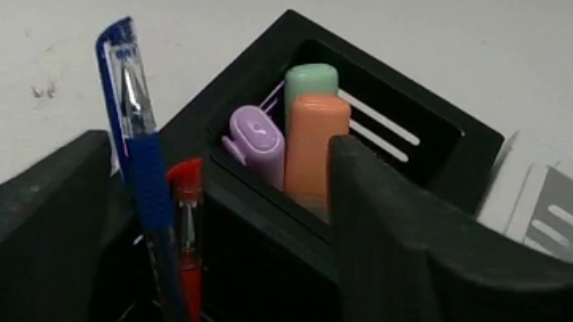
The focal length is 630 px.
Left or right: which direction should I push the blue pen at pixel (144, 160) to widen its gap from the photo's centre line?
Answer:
left
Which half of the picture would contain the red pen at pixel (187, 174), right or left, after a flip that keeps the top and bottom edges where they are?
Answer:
right
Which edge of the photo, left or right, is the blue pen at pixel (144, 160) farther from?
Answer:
right
